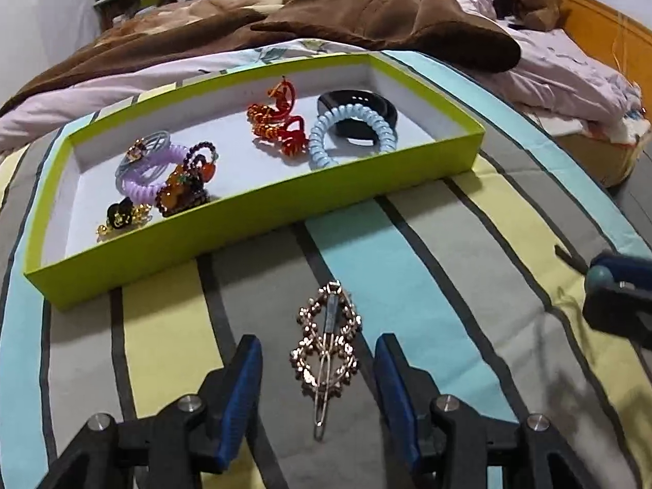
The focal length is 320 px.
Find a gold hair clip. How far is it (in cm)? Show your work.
Location: (327, 353)
Opposite edges: (289, 358), (358, 362)
Apparent size = sqrt((358 - 289)**2 + (362 - 358)**2) = 69 px
Real size ~ 2.7 cm
Distance = focal length * real size / apparent size = 320 * 2.7 / 69 = 12.5 cm
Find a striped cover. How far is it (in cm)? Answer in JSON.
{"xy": [424, 237], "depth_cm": 16.1}
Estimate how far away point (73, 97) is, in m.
0.38
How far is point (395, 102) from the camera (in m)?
0.25
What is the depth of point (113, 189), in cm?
18.6
